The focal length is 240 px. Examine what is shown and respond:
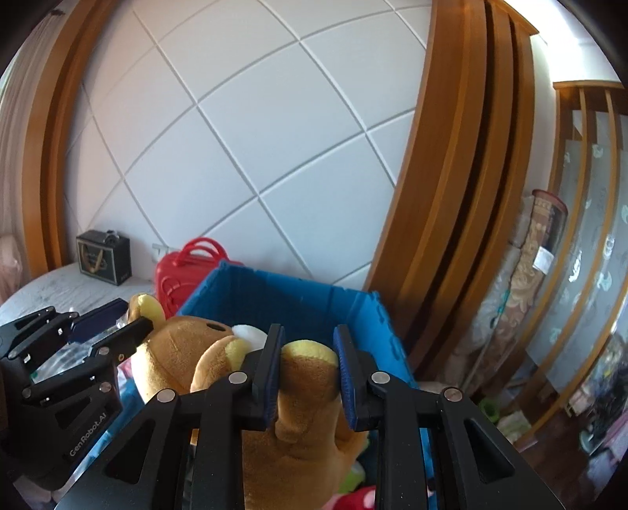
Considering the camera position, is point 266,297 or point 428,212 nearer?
point 266,297

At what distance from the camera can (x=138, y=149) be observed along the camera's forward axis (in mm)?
676

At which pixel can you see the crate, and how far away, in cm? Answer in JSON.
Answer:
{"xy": [294, 297], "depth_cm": 61.0}

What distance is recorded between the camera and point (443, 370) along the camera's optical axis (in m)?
0.917

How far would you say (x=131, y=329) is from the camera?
12.0 cm

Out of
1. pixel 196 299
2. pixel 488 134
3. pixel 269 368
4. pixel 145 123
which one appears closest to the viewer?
pixel 269 368

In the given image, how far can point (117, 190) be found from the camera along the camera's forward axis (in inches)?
28.77

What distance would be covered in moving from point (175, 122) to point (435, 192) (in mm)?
919

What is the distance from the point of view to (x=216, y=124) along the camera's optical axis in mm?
671

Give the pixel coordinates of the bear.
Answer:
[176, 353]

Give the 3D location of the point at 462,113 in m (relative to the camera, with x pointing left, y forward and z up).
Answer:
(-0.467, 0.515, 0.470)

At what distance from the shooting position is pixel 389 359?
16.25 inches

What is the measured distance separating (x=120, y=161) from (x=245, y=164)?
0.564 meters

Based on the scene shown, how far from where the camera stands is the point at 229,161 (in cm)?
72.6

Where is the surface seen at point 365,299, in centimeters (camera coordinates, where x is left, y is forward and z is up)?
(-14.5, 61.1, -8.2)

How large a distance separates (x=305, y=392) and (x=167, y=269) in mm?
670

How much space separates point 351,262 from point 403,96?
2.115 feet

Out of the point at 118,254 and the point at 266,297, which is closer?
the point at 266,297

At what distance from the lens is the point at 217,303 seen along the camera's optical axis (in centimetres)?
51.6
